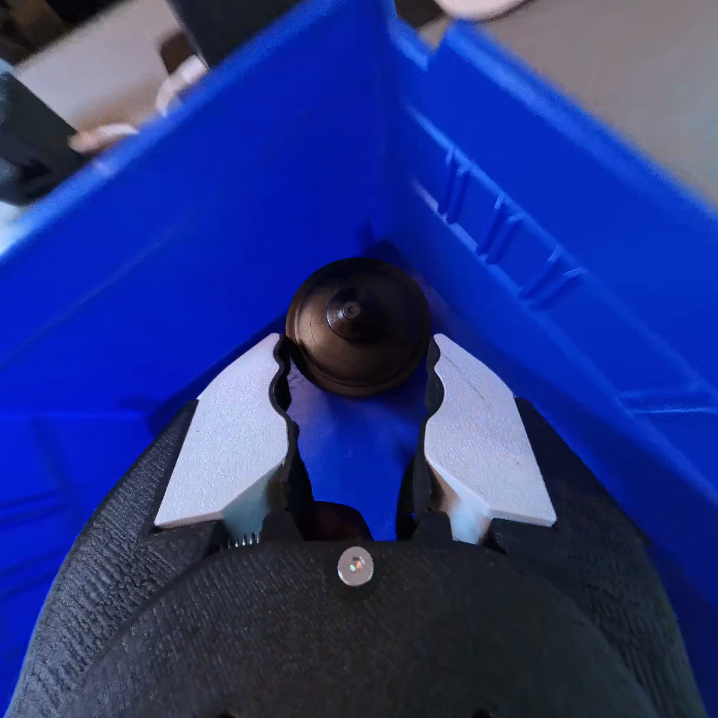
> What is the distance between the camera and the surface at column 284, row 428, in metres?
0.080 metres
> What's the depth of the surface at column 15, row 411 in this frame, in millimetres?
126 millimetres
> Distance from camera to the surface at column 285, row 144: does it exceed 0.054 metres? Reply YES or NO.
YES
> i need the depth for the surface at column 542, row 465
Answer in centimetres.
7.0 centimetres
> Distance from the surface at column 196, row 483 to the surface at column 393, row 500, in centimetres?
10.8 centimetres
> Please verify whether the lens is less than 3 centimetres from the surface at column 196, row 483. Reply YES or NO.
NO
